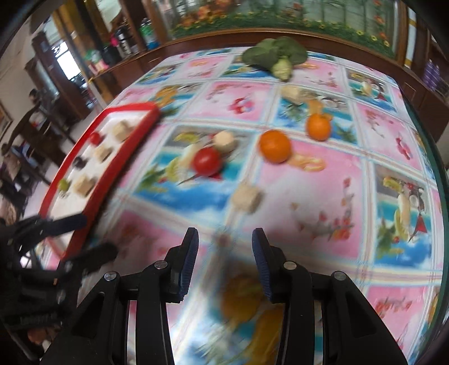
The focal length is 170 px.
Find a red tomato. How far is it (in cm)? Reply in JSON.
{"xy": [208, 162], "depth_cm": 17.0}
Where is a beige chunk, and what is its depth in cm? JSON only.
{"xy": [247, 196], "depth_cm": 14.5}
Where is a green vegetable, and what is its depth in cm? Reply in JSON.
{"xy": [281, 70], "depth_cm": 25.1}
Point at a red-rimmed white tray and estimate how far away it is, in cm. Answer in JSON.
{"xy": [111, 168], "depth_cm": 19.6}
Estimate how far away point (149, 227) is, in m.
0.171
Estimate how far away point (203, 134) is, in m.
0.225
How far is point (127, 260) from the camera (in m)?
0.155
